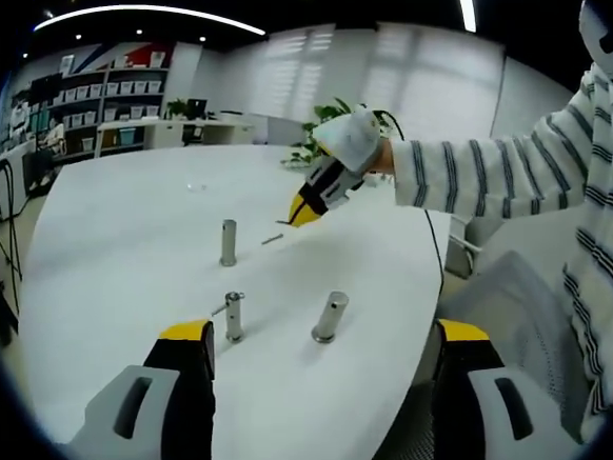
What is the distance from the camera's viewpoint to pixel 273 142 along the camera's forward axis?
1500 mm

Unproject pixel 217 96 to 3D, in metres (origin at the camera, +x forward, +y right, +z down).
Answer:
(4.429, -2.226, -3.245)

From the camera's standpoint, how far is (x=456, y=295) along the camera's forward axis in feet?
0.98

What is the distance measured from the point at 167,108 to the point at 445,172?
3.72 meters

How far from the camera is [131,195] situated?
0.41m

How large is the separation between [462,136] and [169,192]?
8.426 ft

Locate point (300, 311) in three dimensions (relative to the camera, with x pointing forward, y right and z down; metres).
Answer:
(0.263, -0.008, 0.100)

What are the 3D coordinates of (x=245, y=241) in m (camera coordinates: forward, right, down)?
(0.371, -0.103, 0.020)

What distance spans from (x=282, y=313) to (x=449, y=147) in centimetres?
31.7

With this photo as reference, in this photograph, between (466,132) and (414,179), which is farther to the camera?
(466,132)

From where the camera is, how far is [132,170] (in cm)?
54.8

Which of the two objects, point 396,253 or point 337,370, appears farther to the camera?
point 396,253

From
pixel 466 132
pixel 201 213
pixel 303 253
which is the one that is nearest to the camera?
pixel 303 253

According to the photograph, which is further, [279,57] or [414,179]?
[279,57]

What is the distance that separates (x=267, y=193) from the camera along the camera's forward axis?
59.4 centimetres

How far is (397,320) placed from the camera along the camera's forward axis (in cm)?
27.5

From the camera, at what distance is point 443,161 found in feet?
0.85

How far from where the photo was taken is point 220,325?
21.5cm

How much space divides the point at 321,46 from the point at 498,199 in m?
3.61

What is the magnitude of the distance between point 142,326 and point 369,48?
10.954ft

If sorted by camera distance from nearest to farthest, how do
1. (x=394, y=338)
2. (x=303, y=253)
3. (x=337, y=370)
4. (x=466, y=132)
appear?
(x=337, y=370), (x=394, y=338), (x=303, y=253), (x=466, y=132)

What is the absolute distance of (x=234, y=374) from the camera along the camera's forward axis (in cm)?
16.9

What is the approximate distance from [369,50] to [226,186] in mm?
2945
